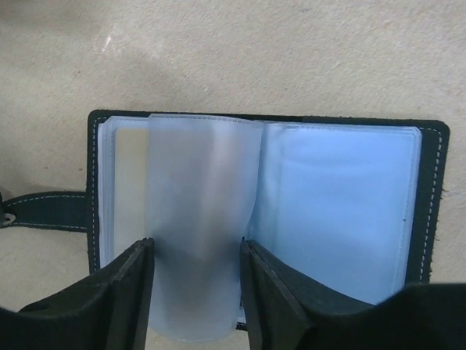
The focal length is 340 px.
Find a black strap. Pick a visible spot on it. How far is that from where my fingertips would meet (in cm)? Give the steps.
Where the fingertips would meet: pixel (197, 235), depth ≈ 14.8 cm
Black strap: pixel (49, 211), depth ≈ 17.8 cm
Forward = object depth - fingertip depth = 17.8 - 14.8 = 3.0 cm
Right of the fingertips ≈ -7.8 cm
Down from the fingertips ≈ -0.7 cm
Total distance = √(forward² + right² + down²) = √(3.0² + (-7.8)² + (-0.7)²) = 8.4 cm
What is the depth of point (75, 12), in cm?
16.3
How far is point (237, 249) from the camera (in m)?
0.15
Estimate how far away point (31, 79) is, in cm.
17.2
